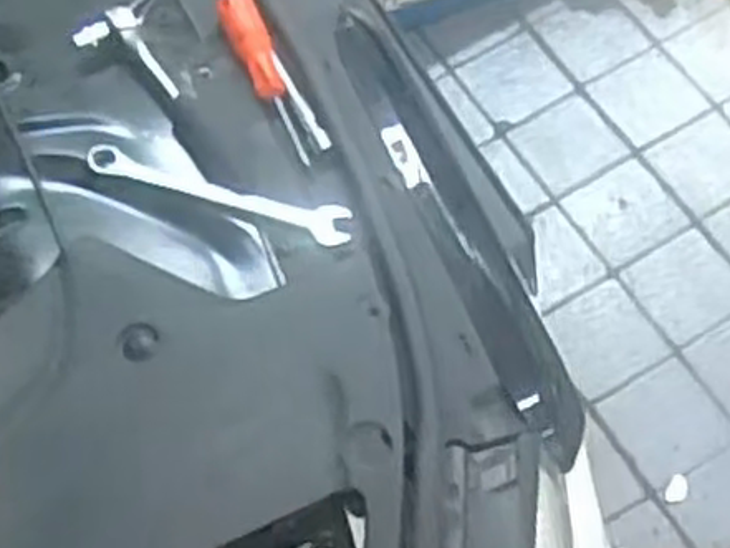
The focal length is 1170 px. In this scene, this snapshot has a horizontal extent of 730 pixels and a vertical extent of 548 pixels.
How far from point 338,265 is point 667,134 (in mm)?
1213

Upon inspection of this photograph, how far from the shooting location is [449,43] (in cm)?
198.0

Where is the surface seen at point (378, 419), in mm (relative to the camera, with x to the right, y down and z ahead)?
(8, 96, 773)

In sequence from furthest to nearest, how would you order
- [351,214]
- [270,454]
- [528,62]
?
1. [528,62]
2. [351,214]
3. [270,454]

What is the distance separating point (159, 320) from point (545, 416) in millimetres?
277

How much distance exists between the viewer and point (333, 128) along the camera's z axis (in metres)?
0.88

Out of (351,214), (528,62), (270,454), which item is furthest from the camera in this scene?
(528,62)

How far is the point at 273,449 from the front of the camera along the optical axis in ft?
2.52

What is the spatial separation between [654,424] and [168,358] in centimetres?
106.3

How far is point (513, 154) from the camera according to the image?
6.270 ft

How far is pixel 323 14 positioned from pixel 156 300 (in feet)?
1.02

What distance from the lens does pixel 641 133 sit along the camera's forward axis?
6.288 ft

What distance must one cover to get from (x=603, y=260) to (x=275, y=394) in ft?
3.66

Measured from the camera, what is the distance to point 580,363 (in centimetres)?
173.7

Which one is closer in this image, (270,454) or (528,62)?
(270,454)

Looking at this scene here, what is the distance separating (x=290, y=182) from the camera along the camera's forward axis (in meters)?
0.86

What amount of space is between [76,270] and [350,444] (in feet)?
0.75

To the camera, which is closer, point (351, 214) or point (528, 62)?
point (351, 214)

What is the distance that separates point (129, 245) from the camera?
820 millimetres

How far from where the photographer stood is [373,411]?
776 mm

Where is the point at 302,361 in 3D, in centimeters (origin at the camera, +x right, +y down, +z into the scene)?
(-4.3, 6.0, 79.3)

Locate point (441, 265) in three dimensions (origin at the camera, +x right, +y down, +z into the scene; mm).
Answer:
(55, -6, 846)
